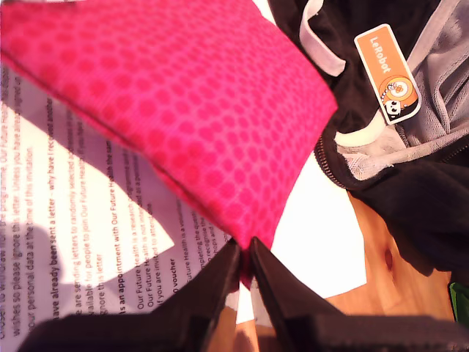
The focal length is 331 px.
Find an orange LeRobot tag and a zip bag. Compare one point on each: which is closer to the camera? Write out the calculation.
Orange LeRobot tag: pixel (388, 73), depth ≈ 33.0 cm
Zip bag: pixel (199, 110), depth ≈ 12.7 cm
Comparison: 12.7 < 33.0
Closer: zip bag
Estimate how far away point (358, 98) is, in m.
0.315
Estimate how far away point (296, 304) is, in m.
0.082
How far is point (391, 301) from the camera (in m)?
0.257
